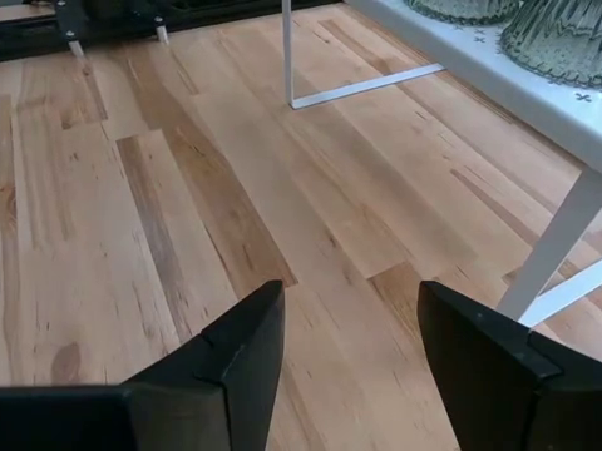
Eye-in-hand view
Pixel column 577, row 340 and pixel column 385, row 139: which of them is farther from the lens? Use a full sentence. From the camera's viewpoint, the farther of pixel column 577, row 340 and pixel column 385, row 139 is pixel column 385, row 139.
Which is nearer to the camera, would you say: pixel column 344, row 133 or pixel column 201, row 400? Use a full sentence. Checking pixel column 344, row 133 against pixel column 201, row 400, the one with less depth is pixel column 201, row 400.
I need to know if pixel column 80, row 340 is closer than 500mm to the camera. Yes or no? yes
